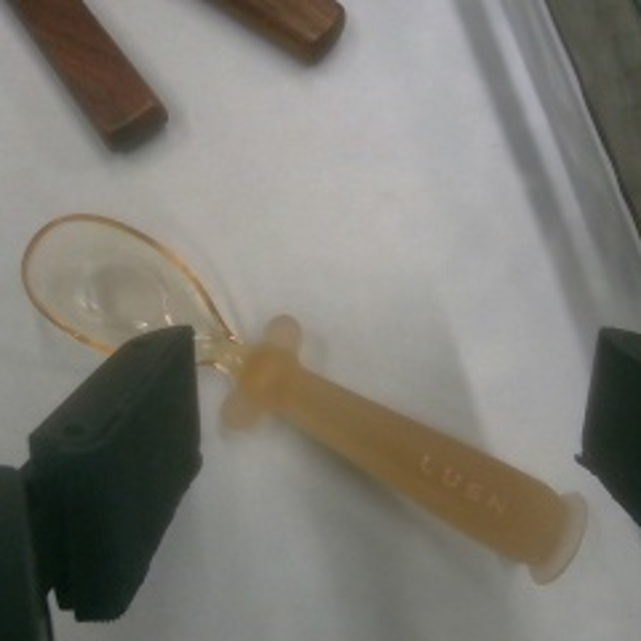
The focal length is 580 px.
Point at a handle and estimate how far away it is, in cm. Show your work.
Position in the image: (124, 110)
Opposite edges: (61, 80), (114, 43)
Size in pixels = √((114 − 61)² + (80 − 43)²) = 65 px
True size ≈ 1.5 cm
Depth = focal length × true size ÷ size in pixels = 580 × 1.5 ÷ 65 = 13.4 cm
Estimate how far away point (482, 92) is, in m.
0.154
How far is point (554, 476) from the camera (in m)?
0.138
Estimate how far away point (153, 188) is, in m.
0.141
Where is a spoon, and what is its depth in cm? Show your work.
Position in the image: (113, 287)
Opposite edges: (30, 241), (575, 548)
Size in pixels = √((575 − 30)² + (548 − 241)²) = 626 px
True size ≈ 14.4 cm
Depth = focal length × true size ÷ size in pixels = 580 × 14.4 ÷ 626 = 13.3 cm
